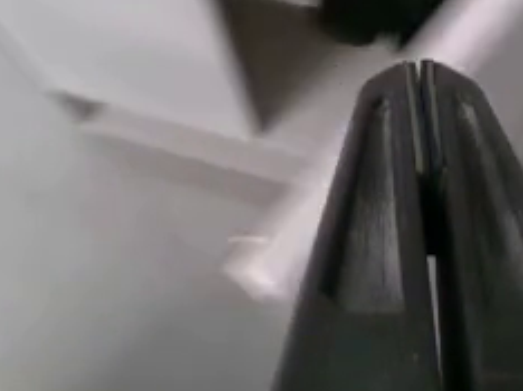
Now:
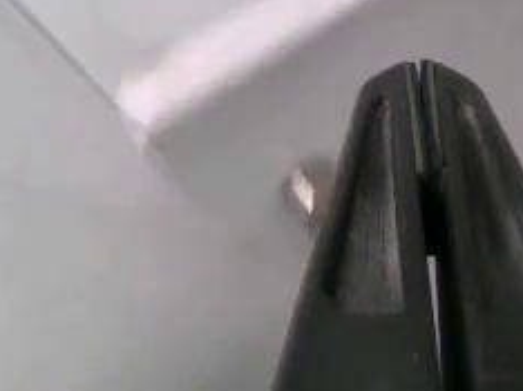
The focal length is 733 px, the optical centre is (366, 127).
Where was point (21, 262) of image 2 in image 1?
out of view
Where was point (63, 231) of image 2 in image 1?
out of view
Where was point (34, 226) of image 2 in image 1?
out of view
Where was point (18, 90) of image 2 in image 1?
out of view
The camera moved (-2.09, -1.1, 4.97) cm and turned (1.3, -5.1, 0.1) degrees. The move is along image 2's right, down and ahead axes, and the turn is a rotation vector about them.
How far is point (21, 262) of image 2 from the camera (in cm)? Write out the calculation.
Same point in image 1: out of view, so can't triangulate
Estimated depth ≈ 89.7 cm
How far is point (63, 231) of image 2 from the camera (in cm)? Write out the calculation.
Same point in image 1: out of view, so can't triangulate
Estimated depth ≈ 90.3 cm
